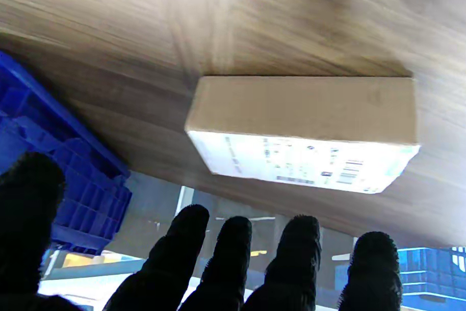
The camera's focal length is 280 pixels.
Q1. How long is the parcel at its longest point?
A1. 0.129 m

